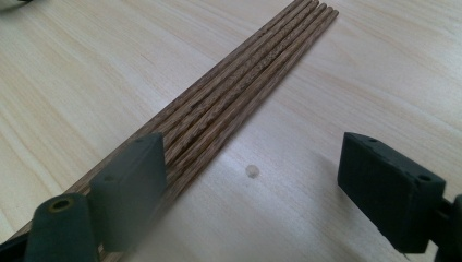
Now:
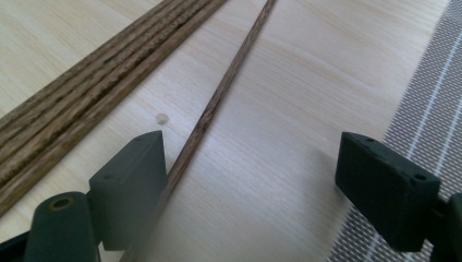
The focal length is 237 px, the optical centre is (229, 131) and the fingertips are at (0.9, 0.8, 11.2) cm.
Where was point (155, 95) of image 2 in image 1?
[244, 144]
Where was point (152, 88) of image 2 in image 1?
[242, 139]
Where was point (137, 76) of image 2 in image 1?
[224, 122]
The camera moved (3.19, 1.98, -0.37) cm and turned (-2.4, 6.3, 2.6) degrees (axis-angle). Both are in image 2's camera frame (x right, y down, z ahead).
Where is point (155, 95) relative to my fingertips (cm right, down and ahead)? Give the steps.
Same point in image 1: (244, 144)
Lens distortion: small
Corrected for the turn = (244, 144) rotated by (2.4, -6.3, -2.6) degrees = (218, 134)
Shift in x = 218 - 155 = 63 px
Pixels from centre = 218 - 229 = -11 px
Depth = (focal length * move right - pixels from centre * move ahead) / shift = (237 * 3.19 - (-11) * (-0.37)) / 63 = (756.03 - 4.07) / 63 = 751.96 / 63 = 11.9 cm
Right of the camera = (x - centre x) * depth / focal length = (155 - 229) * 11.9 / 237 = -3.7 cm
Down from the camera = (y - centre y) * depth / focal length = (95 - 131) * 11.9 / 237 = -1.8 cm
From the fingertips = (right, down, depth) - fingertips = (-3.7, -1.8, 11.9) - (0.9, 0.8, 11.2) = (-4.6, -2.6, 0.7) cm
Would closing now pinch that exact spot? no
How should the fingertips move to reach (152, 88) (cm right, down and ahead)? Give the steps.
Same point in image 1: (242, 139)
Lens distortion: small
Corrected for the turn = (242, 139) rotated by (2.4, -6.3, -2.6) degrees = (216, 129)
Shift in x = 216 - 152 = 64 px
Pixels from centre = 216 - 229 = -13 px
Depth = (focal length * move right - pixels from centre * move ahead) / shift = (237 * 3.19 - (-13) * (-0.37)) / 64 = (756.03 - 4.81) / 64 = 751.22 / 64 = 11.7 cm
Right of the camera = (x - centre x) * depth / focal length = (152 - 229) * 11.7 / 237 = -3.8 cm
Down from the camera = (y - centre y) * depth / focal length = (88 - 131) * 11.7 / 237 = -2.1 cm
From the fingertips = (right, down, depth) - fingertips = (-3.8, -2.1, 11.7) - (0.9, 0.8, 11.2) = (-4.7, -2.9, 0.5) cm
Would closing now pinch that exact spot? no
